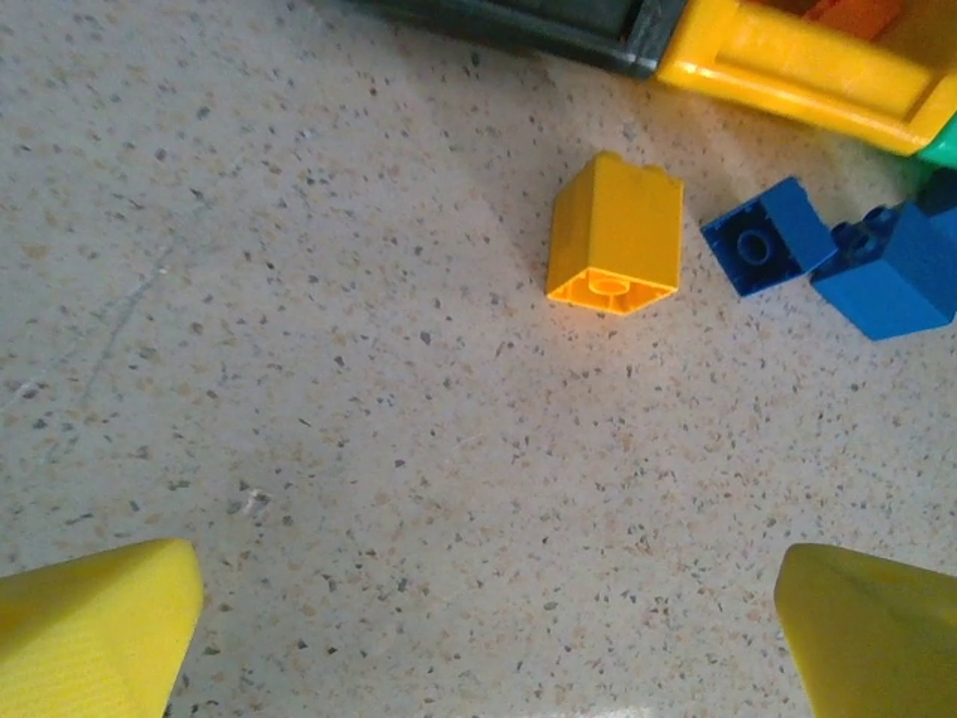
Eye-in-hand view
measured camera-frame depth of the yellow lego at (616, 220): 18 cm
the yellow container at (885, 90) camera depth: 21 cm
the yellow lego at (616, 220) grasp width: 4 cm
